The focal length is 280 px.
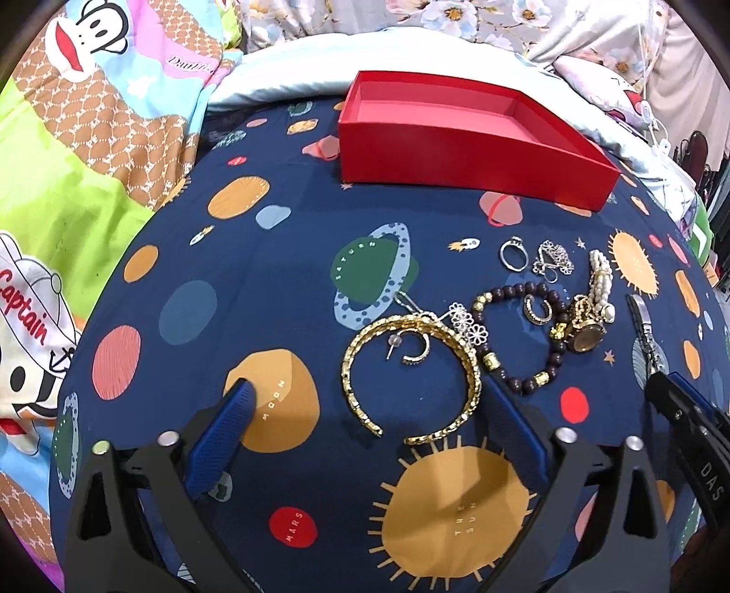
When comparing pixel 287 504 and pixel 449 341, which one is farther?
pixel 449 341

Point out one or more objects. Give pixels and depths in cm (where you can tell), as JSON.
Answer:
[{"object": "dark bead bracelet", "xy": [525, 338]}, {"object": "empty red box", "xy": [460, 137], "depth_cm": 15.7}, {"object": "cartoon monkey blanket", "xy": [91, 137]}, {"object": "gold bangle", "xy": [410, 374]}, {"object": "silver ring", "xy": [513, 254]}]

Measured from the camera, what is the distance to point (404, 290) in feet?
0.469

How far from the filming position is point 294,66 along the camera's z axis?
1.216 feet

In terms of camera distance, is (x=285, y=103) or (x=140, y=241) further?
(x=285, y=103)

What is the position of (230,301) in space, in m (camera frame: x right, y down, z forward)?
(-0.072, 0.003, 0.139)

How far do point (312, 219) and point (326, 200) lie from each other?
0.023 meters

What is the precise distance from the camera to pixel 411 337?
0.128 meters

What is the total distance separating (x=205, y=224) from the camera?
17.9 cm

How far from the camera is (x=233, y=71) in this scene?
42.3 cm

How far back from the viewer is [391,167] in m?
0.183

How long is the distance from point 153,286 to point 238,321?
78 millimetres

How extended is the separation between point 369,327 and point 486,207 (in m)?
0.130

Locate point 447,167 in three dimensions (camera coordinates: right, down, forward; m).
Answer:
(0.059, -0.092, 0.179)

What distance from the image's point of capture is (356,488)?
3.53 inches

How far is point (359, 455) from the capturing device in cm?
9.8

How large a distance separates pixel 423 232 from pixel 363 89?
0.937ft

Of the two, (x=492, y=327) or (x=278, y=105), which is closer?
(x=492, y=327)
